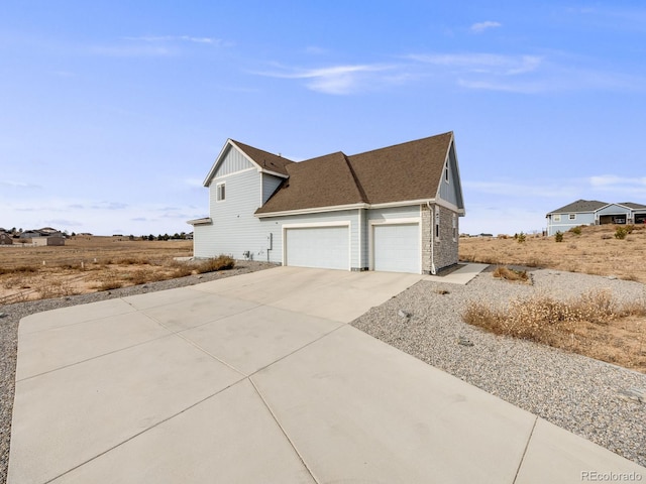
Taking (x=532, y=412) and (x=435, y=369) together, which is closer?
(x=532, y=412)

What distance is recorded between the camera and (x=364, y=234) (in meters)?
12.7

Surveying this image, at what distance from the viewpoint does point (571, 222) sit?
45.5 metres

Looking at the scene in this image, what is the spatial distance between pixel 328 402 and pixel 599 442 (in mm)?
2591

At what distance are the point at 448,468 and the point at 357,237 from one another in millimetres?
10706

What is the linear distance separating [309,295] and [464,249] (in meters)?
26.1

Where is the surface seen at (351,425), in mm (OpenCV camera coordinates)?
(295, 1877, 2650)

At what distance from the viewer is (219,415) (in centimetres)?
281

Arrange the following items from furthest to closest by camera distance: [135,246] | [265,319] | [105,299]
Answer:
[135,246], [105,299], [265,319]

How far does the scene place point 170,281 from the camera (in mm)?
11281

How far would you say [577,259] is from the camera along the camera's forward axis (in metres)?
17.7

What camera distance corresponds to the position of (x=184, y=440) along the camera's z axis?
98.4 inches

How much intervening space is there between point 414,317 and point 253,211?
13.7 meters

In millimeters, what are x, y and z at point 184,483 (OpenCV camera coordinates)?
(-1091, 1900, 2033)

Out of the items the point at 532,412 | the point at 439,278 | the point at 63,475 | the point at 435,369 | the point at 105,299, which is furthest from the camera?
the point at 439,278

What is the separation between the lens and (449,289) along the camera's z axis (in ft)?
28.4

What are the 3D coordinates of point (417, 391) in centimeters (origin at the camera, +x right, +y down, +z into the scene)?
(117, 186, 321)

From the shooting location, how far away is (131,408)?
9.75 ft

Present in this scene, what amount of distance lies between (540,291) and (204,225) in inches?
810

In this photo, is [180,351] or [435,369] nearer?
[435,369]

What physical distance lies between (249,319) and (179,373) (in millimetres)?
2378

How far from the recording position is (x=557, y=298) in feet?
22.3

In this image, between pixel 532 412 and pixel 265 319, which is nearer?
pixel 532 412
